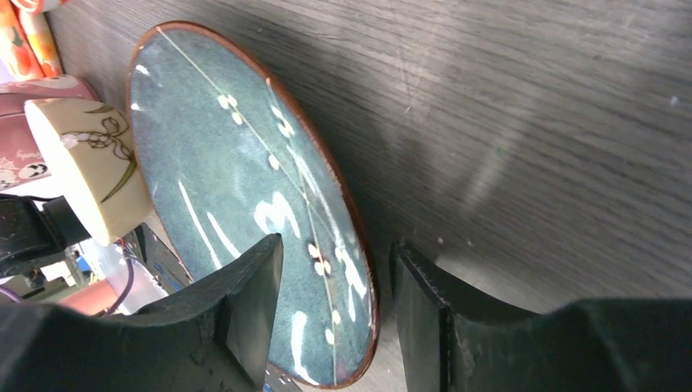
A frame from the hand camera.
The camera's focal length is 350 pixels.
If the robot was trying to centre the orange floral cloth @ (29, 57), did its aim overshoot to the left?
No

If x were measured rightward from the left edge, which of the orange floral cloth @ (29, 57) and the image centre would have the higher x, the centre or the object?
The centre

